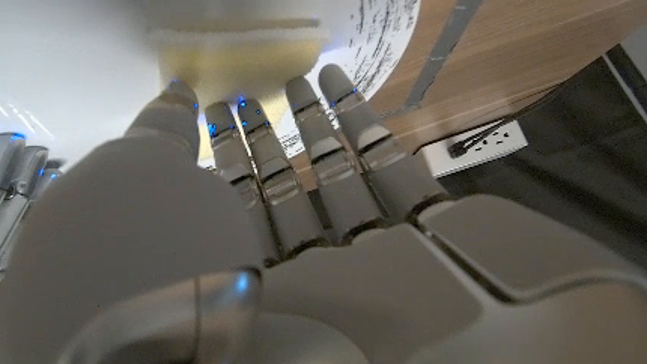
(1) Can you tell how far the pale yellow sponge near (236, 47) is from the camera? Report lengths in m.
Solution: 0.134 metres
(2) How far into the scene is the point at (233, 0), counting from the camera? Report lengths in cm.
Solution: 11.5 centimetres
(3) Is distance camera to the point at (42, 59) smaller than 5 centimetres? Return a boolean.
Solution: false
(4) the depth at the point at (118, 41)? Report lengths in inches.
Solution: 4.4 inches
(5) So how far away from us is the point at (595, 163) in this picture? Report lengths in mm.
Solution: 599 millimetres
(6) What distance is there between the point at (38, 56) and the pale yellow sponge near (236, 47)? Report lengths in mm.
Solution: 75 millimetres
